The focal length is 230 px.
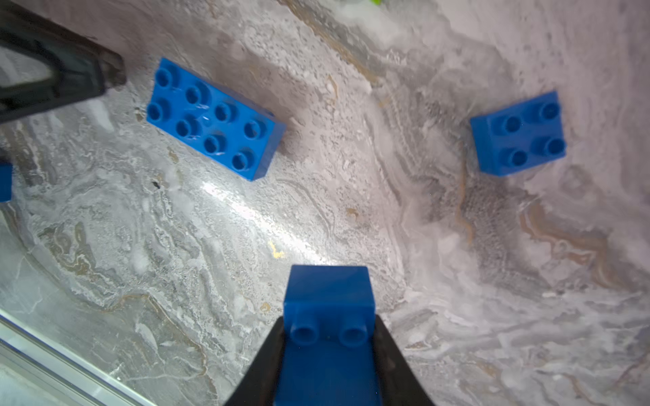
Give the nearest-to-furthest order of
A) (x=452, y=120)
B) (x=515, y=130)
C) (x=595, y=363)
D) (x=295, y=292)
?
1. (x=295, y=292)
2. (x=515, y=130)
3. (x=452, y=120)
4. (x=595, y=363)

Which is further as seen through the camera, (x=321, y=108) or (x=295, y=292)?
(x=321, y=108)

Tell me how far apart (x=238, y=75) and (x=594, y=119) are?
208mm

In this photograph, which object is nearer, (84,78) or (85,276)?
(84,78)

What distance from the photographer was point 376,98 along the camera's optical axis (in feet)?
0.453

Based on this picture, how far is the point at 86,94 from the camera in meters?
0.097

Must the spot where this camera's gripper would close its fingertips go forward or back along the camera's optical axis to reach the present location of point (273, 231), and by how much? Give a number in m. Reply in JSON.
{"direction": "forward", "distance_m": 0.072}

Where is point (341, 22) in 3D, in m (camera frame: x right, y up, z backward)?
(0.009, 0.095, -0.132)

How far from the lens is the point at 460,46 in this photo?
127 mm

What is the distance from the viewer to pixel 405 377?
0.209 feet

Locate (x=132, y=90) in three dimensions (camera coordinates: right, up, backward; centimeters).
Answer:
(-13.4, 7.0, -15.7)

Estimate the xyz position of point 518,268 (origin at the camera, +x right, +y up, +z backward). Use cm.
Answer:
(12.7, -4.3, -15.0)

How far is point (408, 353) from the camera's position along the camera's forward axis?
175 millimetres

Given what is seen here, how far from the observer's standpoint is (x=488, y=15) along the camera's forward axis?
0.122m

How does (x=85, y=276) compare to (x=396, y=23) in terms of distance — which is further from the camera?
(x=85, y=276)

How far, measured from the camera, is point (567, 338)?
0.156m

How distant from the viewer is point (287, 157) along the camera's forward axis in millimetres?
153

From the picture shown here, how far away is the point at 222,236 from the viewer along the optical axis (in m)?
0.174

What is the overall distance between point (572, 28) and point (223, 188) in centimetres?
22.1

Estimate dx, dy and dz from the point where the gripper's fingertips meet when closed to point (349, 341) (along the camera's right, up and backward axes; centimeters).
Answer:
(0.7, 0.7, 2.0)

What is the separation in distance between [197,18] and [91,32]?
0.078 meters

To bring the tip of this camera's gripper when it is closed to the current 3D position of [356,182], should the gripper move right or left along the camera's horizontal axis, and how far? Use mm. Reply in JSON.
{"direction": "right", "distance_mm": 20}

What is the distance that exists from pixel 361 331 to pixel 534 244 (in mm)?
140

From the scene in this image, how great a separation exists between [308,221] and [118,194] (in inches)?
5.96

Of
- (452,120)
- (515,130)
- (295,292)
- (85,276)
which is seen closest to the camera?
(295,292)

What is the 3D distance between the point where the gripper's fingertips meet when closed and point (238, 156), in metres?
0.086

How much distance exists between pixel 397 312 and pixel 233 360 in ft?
0.488
